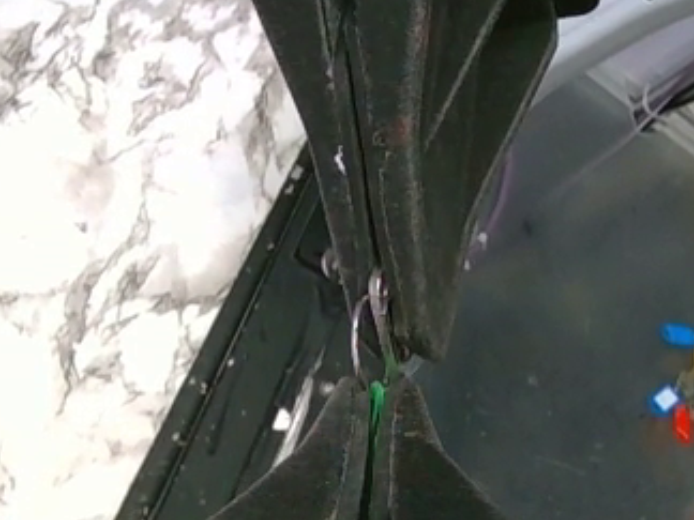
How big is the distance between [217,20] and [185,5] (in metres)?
0.027

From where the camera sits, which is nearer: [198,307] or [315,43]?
[315,43]

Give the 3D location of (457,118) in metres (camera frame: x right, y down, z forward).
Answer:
(0.021, -0.027, 0.160)

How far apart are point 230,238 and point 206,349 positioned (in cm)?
8.8

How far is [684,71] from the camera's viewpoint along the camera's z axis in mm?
840

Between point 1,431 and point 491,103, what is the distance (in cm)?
44.7

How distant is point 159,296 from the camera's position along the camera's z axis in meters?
0.593

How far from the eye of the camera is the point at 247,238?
0.638 meters

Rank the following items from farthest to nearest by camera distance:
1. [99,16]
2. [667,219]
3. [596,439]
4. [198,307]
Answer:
[667,219], [596,439], [99,16], [198,307]

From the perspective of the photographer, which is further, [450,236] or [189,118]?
[189,118]

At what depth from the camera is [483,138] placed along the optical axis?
167mm

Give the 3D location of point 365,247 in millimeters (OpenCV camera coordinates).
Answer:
(3, -2, 144)

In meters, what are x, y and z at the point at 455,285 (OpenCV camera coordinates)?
(0.020, 0.005, 0.156)

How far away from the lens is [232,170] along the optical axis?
25.67 inches

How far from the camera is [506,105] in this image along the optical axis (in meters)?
0.169

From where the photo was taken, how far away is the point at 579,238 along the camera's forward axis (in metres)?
0.797

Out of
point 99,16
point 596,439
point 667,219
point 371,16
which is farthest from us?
point 667,219

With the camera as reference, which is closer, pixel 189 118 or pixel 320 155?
pixel 320 155

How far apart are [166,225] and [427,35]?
0.486m

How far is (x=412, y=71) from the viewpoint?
0.439 feet

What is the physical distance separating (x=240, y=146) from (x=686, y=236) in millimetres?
494

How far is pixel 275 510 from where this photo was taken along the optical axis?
87 mm

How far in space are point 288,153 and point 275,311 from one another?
133mm
